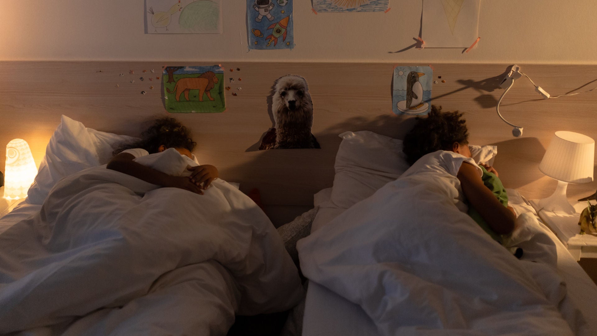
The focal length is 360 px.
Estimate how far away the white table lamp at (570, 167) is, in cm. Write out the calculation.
Endpoints: (568, 131), (563, 214)
Physical size: about 35.3 cm
Size in the image = sqrt((568 - 563)^2 + (214 - 131)^2) = 83 px
Distance from the camera = focal length * physical size / size in the image = 360 * 35.3 / 83 = 153.1 cm
